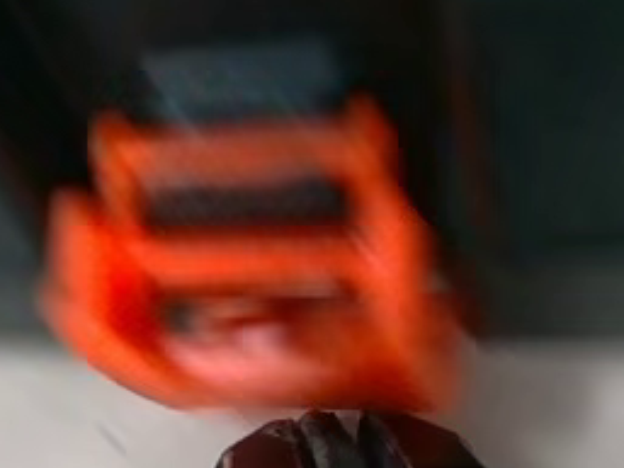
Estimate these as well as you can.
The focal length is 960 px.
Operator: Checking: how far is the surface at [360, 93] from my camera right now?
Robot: approximately 3.0 inches
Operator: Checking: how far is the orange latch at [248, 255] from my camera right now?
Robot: approximately 2.9 inches
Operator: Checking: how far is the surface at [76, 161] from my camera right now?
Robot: approximately 3.4 inches
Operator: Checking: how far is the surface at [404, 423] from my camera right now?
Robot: approximately 3.2 inches
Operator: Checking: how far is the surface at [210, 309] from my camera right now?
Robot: approximately 3.0 inches
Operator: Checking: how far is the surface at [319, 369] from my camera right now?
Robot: approximately 3.0 inches
